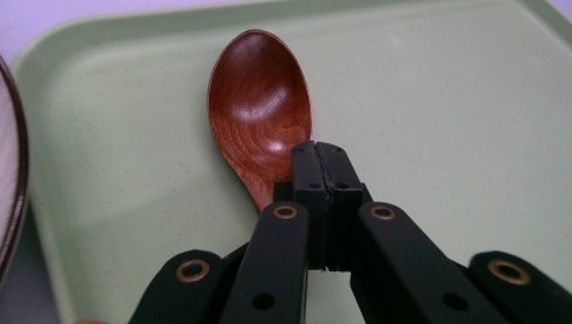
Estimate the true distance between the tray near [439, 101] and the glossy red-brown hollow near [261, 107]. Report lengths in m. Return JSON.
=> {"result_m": 0.115}
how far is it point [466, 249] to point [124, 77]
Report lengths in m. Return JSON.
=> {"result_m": 0.163}
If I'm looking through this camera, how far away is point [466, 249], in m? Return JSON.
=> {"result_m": 0.127}
